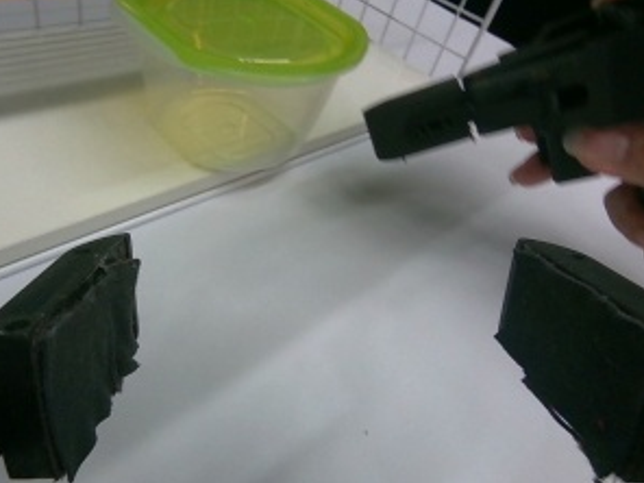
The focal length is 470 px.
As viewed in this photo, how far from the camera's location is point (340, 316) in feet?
0.665

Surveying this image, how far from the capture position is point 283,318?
19.4 cm

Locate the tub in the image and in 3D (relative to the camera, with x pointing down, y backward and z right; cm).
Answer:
(244,70), at (-6.4, -17.5, -2.9)

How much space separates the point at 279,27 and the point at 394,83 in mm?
131

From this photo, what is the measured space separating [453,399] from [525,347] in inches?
4.18

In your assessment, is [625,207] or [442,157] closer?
[625,207]

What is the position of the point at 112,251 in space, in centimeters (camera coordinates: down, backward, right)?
(0.2, -8.7, -4.0)

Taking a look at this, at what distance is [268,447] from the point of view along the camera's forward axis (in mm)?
156

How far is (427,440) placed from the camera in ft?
0.575

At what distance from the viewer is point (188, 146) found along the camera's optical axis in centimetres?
21.9

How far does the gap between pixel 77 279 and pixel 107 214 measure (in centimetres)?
12.7

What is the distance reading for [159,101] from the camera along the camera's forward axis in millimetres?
212

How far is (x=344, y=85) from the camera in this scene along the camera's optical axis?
32.2 centimetres

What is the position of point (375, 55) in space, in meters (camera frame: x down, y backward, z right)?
(-0.142, -0.368, 0.040)

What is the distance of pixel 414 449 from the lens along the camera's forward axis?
17.2cm

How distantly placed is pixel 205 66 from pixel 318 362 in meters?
0.120

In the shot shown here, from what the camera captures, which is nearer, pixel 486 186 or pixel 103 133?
pixel 103 133

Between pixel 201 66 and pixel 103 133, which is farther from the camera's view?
pixel 103 133
